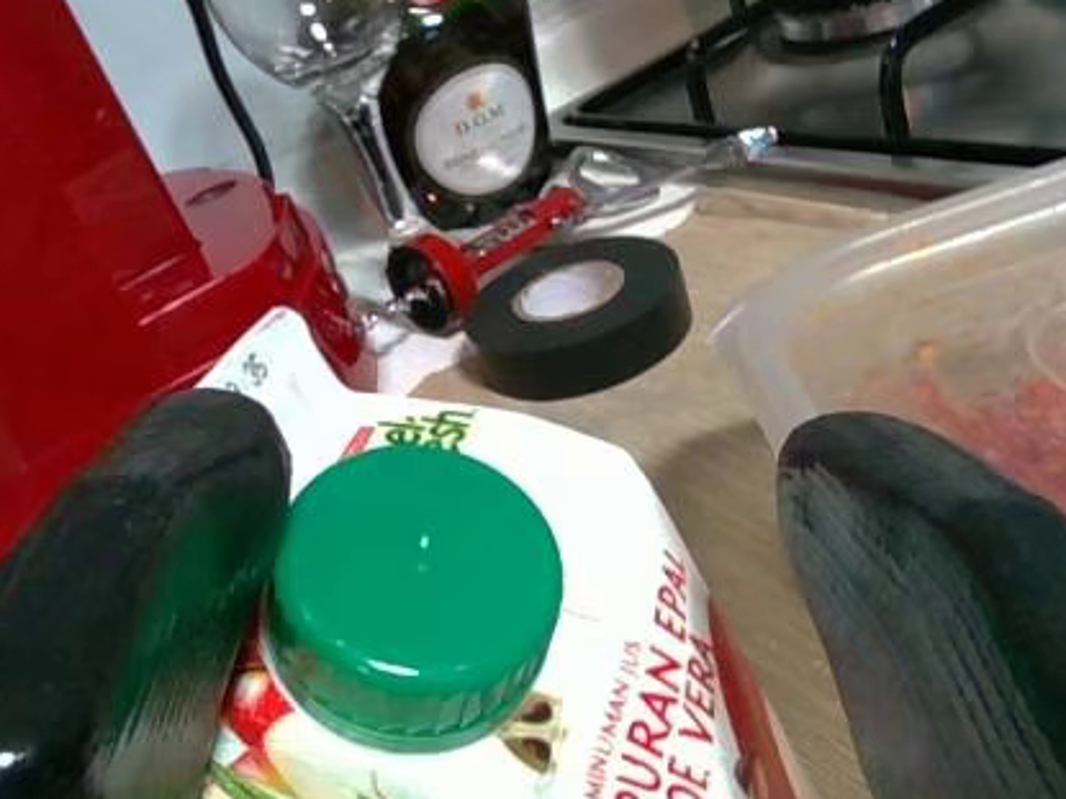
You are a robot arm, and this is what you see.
If this photo were converted to a disparity image with closer points shown lighter, which would be lighter, the green cap at (419, 581) or the bottle at (466, 114)? Return JSON.
Answer: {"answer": "the green cap"}
Using a camera frame where z increases straight out from the lens, is the z value of the bottle at (466, 114) larger than that of the green cap at (419, 581)? Return JSON.
Answer: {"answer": "yes"}
